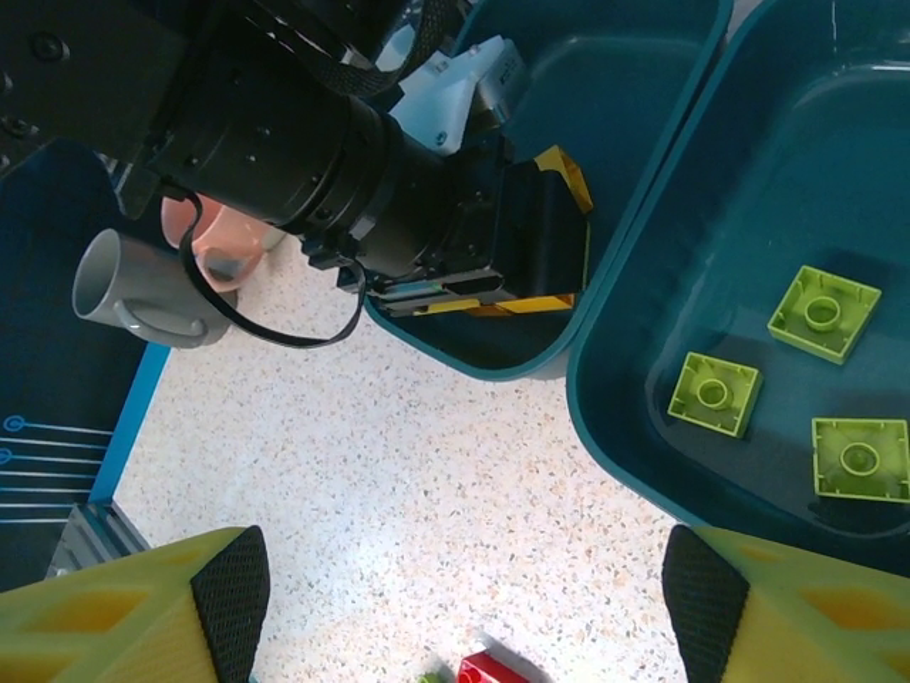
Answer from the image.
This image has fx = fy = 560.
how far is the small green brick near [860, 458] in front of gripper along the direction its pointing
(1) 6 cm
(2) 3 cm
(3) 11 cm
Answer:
3
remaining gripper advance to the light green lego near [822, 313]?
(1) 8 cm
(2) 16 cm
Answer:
2
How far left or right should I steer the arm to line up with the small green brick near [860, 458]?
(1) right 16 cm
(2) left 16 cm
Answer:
1
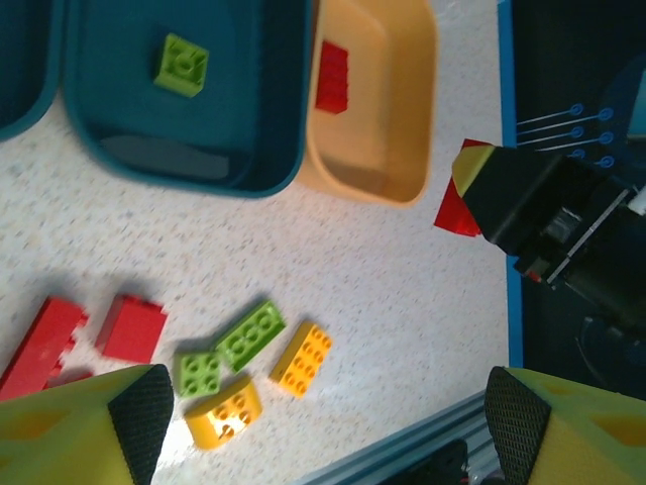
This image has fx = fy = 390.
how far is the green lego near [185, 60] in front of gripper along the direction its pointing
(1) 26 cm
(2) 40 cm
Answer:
1
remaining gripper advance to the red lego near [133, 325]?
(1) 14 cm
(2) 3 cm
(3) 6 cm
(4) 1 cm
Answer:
1
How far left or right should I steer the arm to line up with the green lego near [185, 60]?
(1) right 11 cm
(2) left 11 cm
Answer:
2
